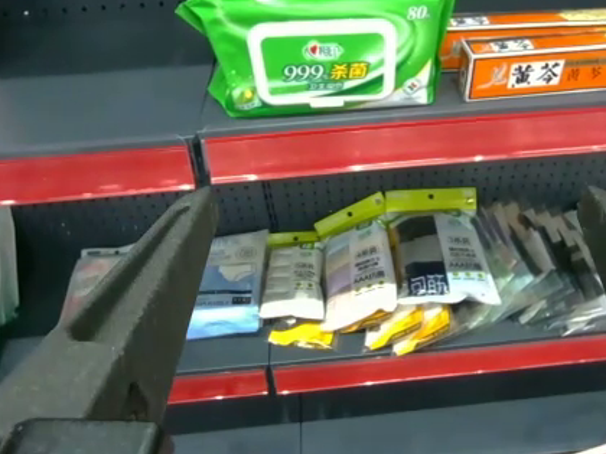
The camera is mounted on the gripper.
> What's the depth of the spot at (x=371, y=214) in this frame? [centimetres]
79.4 centimetres
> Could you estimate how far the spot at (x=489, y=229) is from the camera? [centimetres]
76.7 centimetres
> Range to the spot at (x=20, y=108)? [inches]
19.2 inches
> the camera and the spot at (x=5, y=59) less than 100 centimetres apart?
yes
